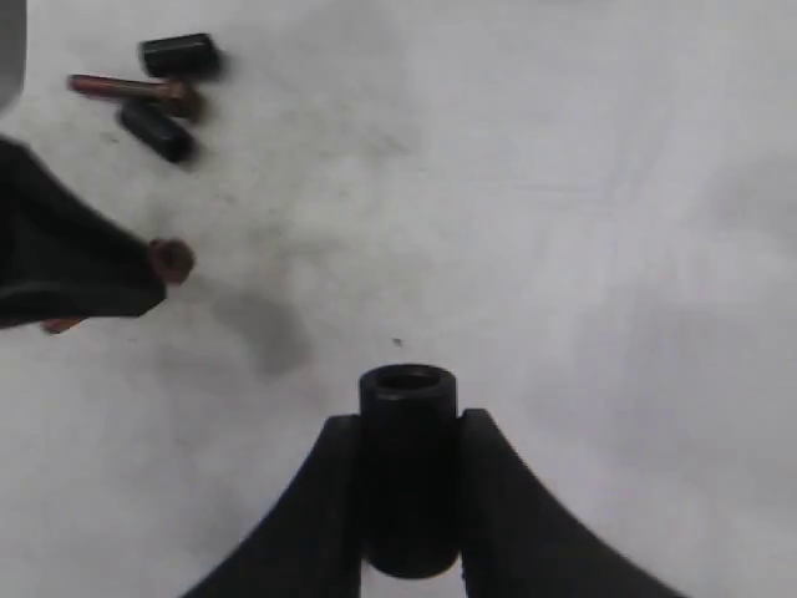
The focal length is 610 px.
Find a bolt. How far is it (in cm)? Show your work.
Location: (178, 99)
Opposite edges: (81, 74), (200, 104)
Span in pixels = sqrt((200 - 81)^2 + (104 - 74)^2) = 123 px
Actual span ≈ 5.3 cm
Distance = focal length * actual span / span in pixels = 610 * 5.3 / 123 = 26.3 cm
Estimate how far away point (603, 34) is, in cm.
25.8
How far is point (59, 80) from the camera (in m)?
0.27
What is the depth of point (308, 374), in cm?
24.8
